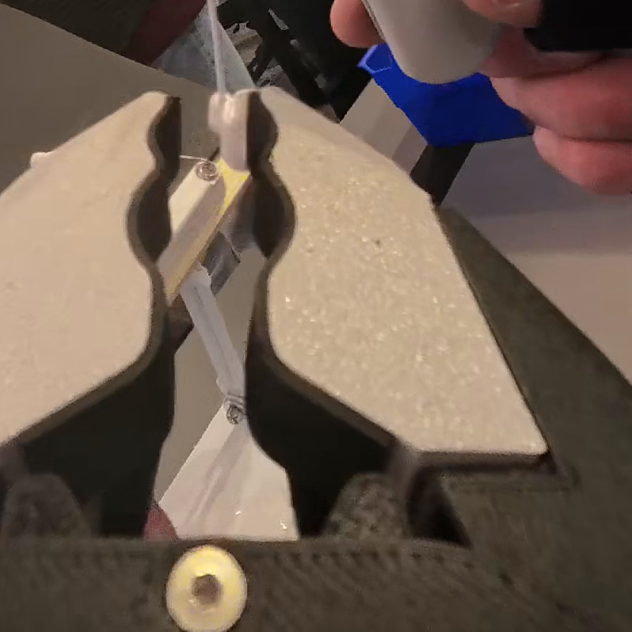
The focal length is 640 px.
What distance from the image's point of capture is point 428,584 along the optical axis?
0.192 feet

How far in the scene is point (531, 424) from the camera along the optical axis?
0.244ft

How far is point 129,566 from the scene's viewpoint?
0.182 ft

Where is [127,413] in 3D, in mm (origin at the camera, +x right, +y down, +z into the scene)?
(-21, 10, 72)

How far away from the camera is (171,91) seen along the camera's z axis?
1.162 ft

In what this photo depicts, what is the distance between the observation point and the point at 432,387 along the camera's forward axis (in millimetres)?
76

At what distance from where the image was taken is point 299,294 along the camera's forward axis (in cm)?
8.2

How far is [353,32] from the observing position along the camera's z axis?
6.22 inches

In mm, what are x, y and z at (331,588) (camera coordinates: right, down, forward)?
(0, 20, 57)

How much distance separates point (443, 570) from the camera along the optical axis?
2.34 inches

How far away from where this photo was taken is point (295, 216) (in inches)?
3.64

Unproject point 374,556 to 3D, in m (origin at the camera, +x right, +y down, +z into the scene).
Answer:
(0.004, 0.018, 0.059)
